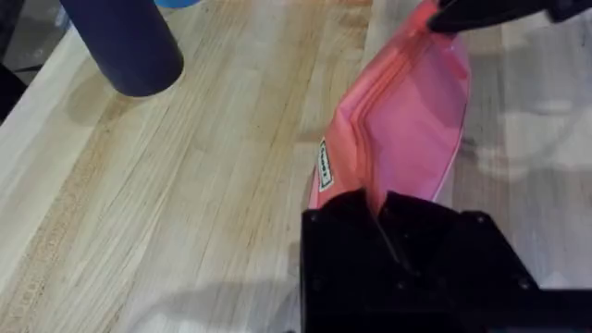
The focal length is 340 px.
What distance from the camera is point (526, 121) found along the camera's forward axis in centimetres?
30.5

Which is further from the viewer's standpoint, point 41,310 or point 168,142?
point 168,142

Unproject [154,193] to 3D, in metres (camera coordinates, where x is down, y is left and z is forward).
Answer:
(0.020, 0.115, 0.280)

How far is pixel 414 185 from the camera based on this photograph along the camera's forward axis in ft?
0.757

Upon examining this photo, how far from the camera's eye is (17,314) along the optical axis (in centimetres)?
24.1

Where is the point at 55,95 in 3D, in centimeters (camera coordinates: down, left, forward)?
(-7.2, 23.1, 32.6)

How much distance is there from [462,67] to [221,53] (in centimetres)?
22.7

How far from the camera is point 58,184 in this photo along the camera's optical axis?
285 mm

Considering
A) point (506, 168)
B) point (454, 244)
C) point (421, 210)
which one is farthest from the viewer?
point (506, 168)

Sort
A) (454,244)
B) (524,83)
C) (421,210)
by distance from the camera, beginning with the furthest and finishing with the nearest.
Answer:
(524,83) → (421,210) → (454,244)

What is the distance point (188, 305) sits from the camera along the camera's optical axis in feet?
0.794

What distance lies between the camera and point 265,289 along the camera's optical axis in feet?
0.808

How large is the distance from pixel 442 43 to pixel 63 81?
34.8 cm

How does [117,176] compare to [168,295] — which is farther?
[117,176]

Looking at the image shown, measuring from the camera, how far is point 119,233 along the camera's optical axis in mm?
266

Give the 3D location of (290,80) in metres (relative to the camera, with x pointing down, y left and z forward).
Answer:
(-0.087, 0.002, 0.329)

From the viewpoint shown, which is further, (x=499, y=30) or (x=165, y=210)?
(x=499, y=30)

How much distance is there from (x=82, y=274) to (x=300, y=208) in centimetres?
17.1

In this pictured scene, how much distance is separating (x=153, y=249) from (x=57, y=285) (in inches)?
2.82

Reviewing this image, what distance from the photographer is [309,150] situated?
0.295 m

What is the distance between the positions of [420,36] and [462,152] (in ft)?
0.369

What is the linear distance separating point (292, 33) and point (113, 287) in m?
0.287

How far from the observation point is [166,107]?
31.8cm
